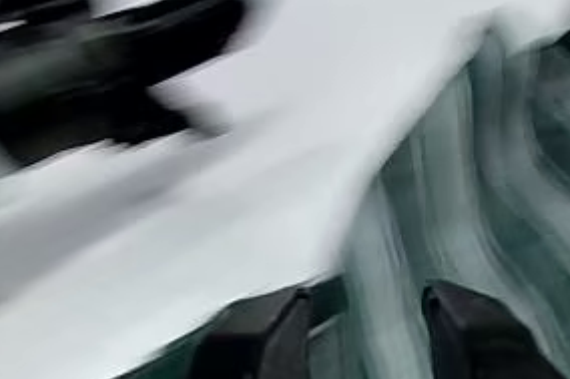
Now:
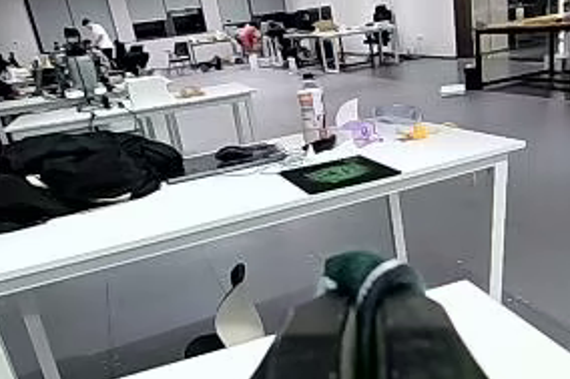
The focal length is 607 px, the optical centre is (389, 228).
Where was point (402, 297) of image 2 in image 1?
on the gripper
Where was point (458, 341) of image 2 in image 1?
on the gripper
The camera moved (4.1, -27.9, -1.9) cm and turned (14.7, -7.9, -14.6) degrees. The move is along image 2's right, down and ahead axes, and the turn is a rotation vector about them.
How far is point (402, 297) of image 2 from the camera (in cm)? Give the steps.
In image 1: it moves with the camera, so can't triangulate
Depth by eye: about 9.0 cm
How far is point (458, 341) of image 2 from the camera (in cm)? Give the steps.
In image 1: it moves with the camera, so can't triangulate
Depth by eye: about 8.0 cm
